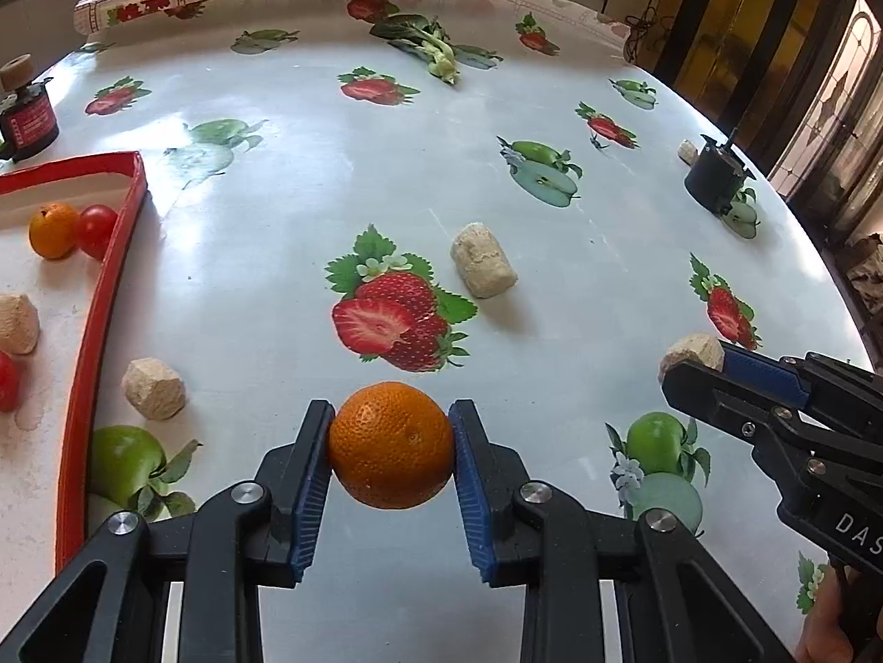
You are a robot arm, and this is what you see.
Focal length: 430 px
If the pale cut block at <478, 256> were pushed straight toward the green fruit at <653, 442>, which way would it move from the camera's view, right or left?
right
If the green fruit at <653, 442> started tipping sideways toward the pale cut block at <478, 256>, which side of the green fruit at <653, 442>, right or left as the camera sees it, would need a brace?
left
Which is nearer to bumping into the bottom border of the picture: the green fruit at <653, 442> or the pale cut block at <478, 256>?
the green fruit
